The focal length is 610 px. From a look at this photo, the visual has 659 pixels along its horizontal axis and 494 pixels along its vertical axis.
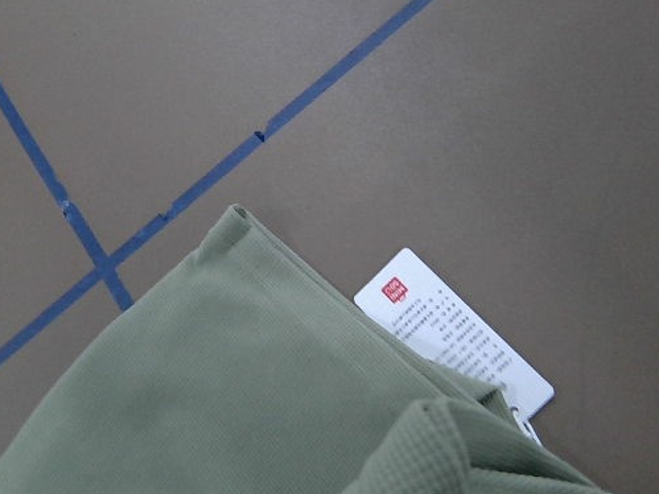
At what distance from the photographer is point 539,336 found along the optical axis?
29.5 cm

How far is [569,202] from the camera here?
12.38 inches

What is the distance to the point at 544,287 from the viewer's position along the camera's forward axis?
0.994 feet

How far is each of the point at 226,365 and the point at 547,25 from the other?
0.860 feet

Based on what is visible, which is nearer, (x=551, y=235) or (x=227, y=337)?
(x=551, y=235)

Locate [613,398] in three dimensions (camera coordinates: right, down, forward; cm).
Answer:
(12.7, 6.8, 27.8)

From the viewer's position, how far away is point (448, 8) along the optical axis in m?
0.38

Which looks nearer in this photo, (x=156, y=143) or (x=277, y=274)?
(x=277, y=274)

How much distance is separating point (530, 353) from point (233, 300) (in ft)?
0.52

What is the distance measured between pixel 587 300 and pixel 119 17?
1.233 ft

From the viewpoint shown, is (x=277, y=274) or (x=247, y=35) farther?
(x=247, y=35)

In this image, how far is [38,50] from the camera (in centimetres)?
46.6

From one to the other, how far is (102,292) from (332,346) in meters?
0.15

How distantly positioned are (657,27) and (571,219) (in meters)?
0.12

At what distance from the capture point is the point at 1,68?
47.2 centimetres

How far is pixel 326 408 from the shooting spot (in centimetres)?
30.5

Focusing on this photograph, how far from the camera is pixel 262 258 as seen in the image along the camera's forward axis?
0.34m

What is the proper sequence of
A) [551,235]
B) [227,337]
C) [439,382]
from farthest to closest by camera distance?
1. [227,337]
2. [551,235]
3. [439,382]

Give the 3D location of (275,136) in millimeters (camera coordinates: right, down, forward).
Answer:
(-33, -68, 376)

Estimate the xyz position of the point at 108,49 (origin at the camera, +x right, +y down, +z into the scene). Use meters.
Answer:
(-0.162, -0.145, 0.444)

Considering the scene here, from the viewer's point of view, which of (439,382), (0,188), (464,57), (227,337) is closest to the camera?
(439,382)

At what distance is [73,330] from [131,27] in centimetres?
22.8

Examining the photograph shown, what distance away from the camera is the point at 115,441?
329 millimetres
